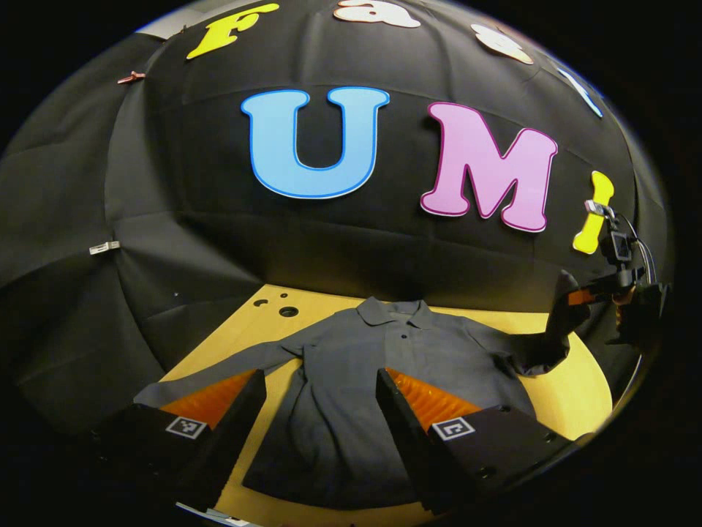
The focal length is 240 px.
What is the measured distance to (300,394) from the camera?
1.102ft

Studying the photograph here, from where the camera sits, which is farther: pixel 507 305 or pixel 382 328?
pixel 507 305

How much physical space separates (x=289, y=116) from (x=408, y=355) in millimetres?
655

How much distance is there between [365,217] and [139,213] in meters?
0.665

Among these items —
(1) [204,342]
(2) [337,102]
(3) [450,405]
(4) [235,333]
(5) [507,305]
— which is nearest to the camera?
(3) [450,405]

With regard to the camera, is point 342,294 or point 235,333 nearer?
point 235,333

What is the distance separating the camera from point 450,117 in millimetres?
379

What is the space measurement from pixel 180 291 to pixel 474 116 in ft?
3.332

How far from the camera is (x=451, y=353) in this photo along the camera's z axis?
473mm

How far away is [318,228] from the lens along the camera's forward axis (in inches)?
22.50

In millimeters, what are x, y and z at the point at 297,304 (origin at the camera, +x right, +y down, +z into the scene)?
(-155, 137, 668)

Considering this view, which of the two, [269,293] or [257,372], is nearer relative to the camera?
[257,372]

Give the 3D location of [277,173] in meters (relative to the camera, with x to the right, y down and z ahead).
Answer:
(-0.164, -0.238, 0.486)

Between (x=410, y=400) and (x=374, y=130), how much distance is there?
515 millimetres

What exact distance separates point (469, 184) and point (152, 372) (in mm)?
1144

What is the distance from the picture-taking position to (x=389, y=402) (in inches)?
4.58

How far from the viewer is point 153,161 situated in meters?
0.452

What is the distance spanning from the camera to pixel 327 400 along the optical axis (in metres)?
0.333

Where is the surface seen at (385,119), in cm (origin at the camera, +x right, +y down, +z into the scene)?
(8.3, -34.8, 41.0)

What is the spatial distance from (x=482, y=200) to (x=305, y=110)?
45.8cm

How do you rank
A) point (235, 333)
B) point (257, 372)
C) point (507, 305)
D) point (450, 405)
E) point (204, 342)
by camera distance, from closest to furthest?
point (450, 405) → point (257, 372) → point (204, 342) → point (235, 333) → point (507, 305)

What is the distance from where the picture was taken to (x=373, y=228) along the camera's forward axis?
1.808ft

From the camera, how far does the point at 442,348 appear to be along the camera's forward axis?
0.492 meters
